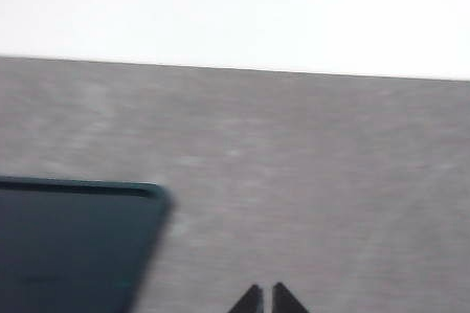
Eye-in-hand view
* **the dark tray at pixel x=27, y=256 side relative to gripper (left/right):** left
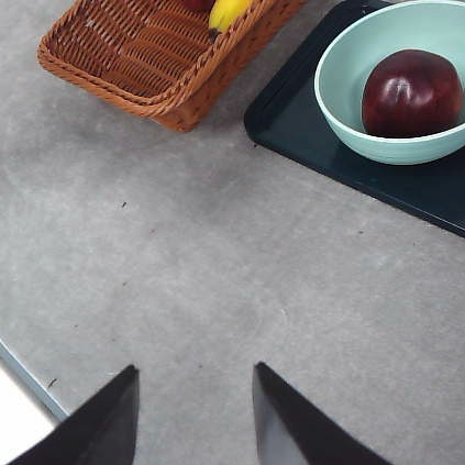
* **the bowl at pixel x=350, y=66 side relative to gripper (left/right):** right
